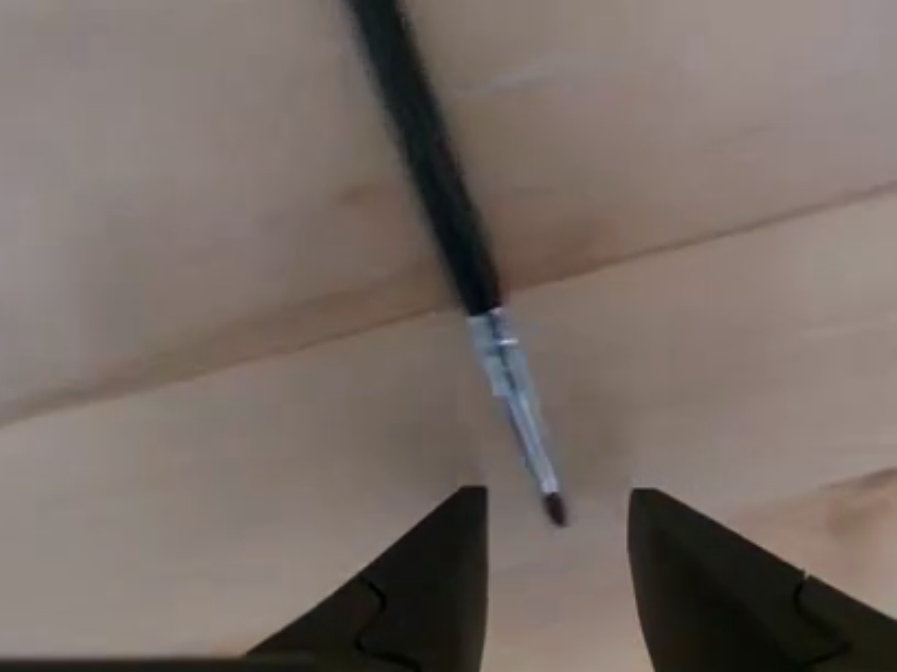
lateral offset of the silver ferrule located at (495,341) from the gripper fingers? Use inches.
left 0.4 in

